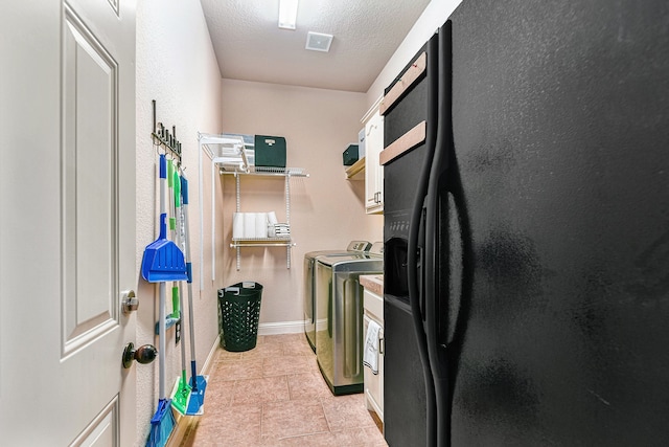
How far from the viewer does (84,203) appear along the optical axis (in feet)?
2.07

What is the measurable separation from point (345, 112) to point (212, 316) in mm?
2794

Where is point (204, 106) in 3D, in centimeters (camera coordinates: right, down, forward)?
(-108, -97, 250)

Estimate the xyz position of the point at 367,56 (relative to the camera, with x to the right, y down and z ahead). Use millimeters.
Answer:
(334, -1694, 3061)

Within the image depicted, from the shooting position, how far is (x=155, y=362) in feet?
4.54

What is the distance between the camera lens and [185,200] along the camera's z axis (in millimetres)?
1668

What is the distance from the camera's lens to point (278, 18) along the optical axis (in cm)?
248

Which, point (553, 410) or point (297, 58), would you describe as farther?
point (297, 58)

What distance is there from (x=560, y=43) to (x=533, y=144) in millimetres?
153

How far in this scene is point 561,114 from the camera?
18.4 inches

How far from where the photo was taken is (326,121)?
12.4 feet

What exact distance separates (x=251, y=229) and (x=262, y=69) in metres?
1.75

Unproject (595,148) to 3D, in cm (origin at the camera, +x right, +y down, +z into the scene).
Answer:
(36, -10, 42)

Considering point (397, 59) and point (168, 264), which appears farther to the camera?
point (397, 59)

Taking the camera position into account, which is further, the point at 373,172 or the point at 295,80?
the point at 295,80

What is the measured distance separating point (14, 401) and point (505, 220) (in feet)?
2.75

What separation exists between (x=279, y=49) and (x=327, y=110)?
39.5 inches

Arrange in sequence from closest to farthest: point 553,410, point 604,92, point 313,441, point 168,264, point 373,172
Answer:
1. point 604,92
2. point 553,410
3. point 168,264
4. point 313,441
5. point 373,172

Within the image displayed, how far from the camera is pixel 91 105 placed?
0.66 metres

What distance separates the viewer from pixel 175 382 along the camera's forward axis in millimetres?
1650

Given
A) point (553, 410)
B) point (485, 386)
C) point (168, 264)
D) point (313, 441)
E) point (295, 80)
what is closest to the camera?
point (553, 410)

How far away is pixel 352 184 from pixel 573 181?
3.42m

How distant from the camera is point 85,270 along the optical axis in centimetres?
63
